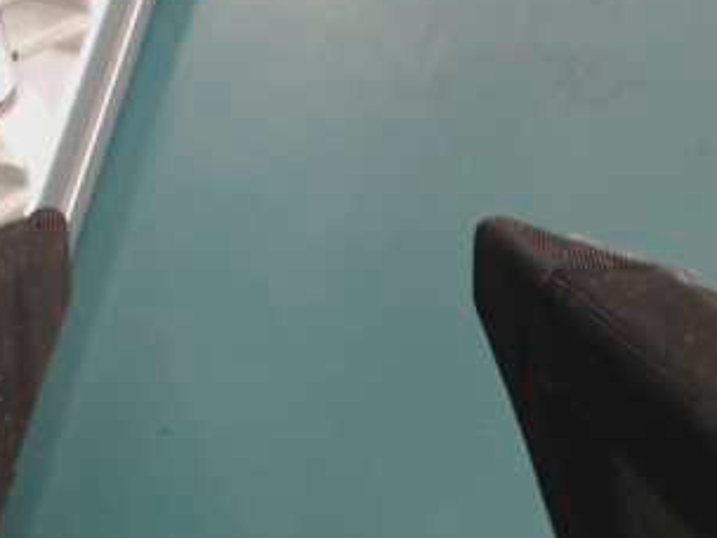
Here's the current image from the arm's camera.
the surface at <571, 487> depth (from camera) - 14.1 centimeters
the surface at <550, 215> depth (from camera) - 25.1 centimeters
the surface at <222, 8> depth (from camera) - 26.6 centimeters
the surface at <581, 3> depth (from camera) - 27.1 centimeters
